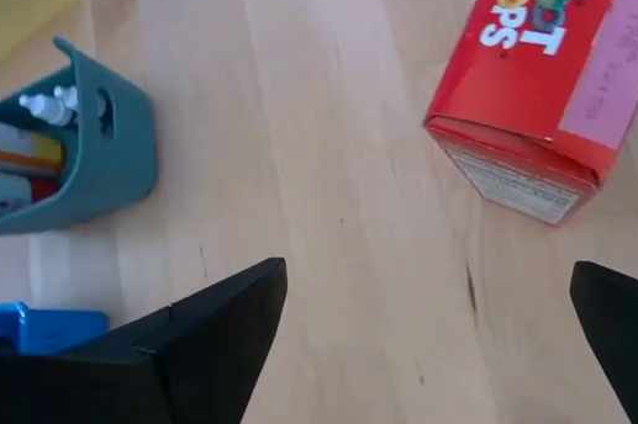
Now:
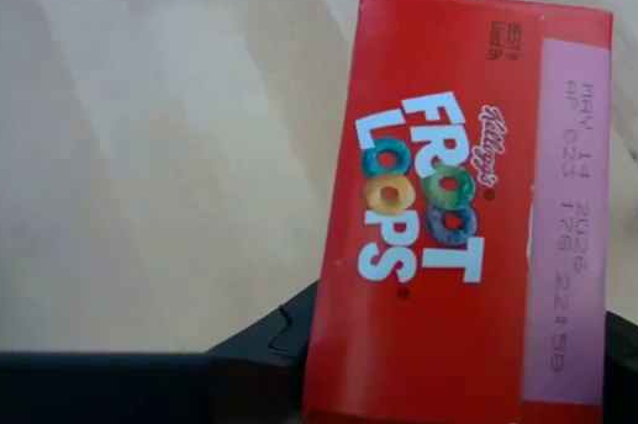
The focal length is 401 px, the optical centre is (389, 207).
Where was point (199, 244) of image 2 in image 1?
[308, 118]
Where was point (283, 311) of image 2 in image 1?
on the gripper
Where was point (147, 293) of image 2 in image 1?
[266, 151]
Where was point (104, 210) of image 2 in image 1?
[246, 85]
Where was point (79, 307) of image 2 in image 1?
[221, 155]
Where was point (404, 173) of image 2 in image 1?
moved
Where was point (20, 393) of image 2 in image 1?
on the gripper
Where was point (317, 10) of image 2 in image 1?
out of view
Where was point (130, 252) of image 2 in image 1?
[259, 118]
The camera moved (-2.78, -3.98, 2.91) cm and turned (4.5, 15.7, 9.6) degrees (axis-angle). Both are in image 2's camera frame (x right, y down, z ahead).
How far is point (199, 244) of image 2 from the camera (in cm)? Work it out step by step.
Same point in image 1: (308, 118)
Lens distortion: small
Corrected for the turn = (308, 118) rotated by (-4.5, -15.7, -9.6) degrees = (173, 169)
Disparity in y = 169 - 244 = -75 px
Pixels from centre = 169 - 207 = -38 px
Depth = (focal length * move down - pixels from centre * move ahead) / disparity = (401 * (-3.98) - (-38) * 2.91) / (-75) = (-1595.98 - (-110.58)) / (-75) = -1485.4 / (-75) = 19.8 cm
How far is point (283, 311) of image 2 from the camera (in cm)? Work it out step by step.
Same point in image 1: it moves with the camera, so can't triangulate
Estimated depth: about 7.4 cm
